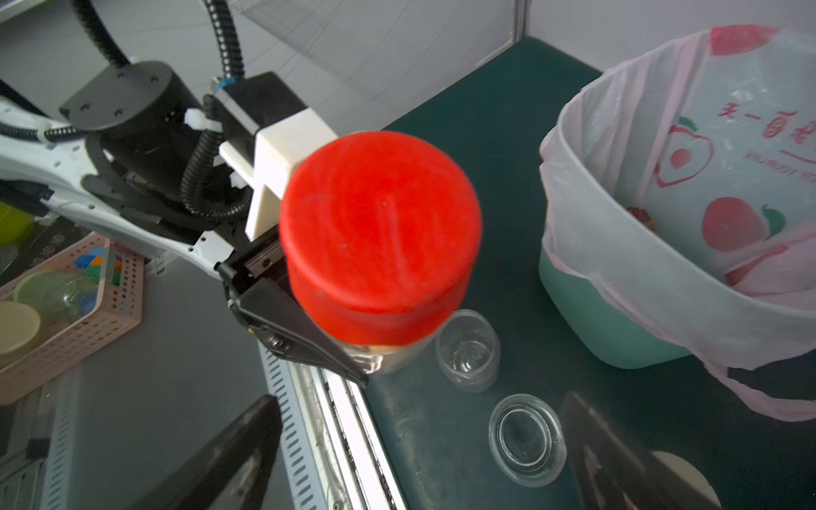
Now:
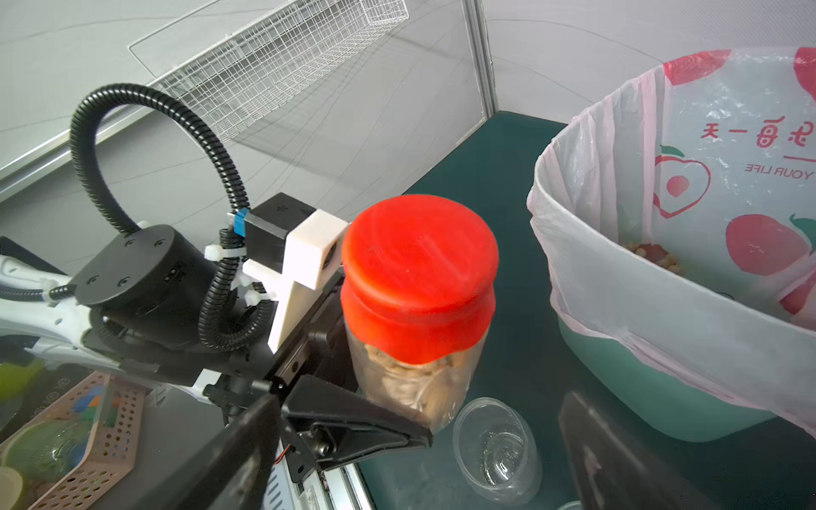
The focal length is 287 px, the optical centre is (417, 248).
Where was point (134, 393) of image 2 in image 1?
[133, 260]
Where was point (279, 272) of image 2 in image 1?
moved
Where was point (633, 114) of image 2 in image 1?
[665, 78]
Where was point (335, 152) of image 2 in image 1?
[348, 48]
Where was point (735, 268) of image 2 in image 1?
[701, 242]
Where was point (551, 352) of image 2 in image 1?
[525, 286]
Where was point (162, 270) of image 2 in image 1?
moved
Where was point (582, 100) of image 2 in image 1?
[618, 44]
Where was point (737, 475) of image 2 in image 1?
[643, 395]
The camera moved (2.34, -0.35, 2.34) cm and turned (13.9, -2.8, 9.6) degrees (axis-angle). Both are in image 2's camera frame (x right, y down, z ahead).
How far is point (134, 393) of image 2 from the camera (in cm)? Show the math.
Match in image 1: (133, 260)
Lens distortion: small, but non-square pixels can throw off triangulation
Depth by eye: about 57.4 cm
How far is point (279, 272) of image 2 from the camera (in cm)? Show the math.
Match in image 1: it moved, so can't triangulate
Depth by eye: about 15.0 cm
